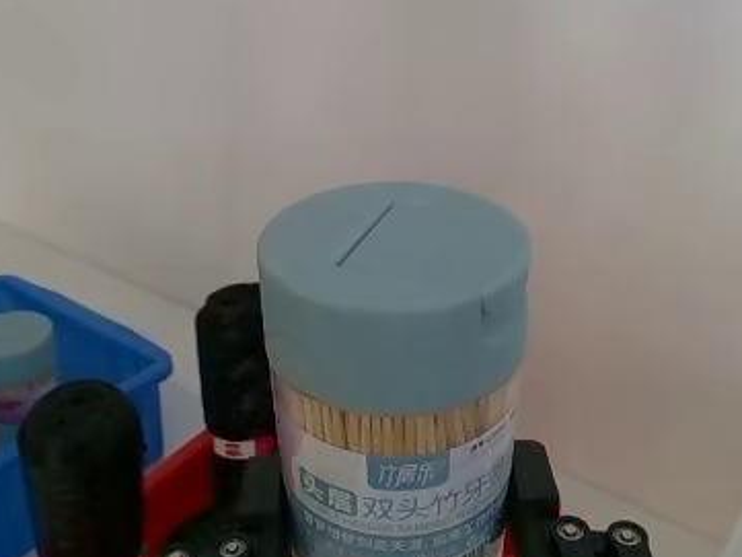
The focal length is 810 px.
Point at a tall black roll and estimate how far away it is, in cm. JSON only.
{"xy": [81, 436], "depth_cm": 27.4}
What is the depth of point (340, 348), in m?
0.12
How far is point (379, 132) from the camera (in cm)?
49.2
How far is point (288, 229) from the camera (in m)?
0.14
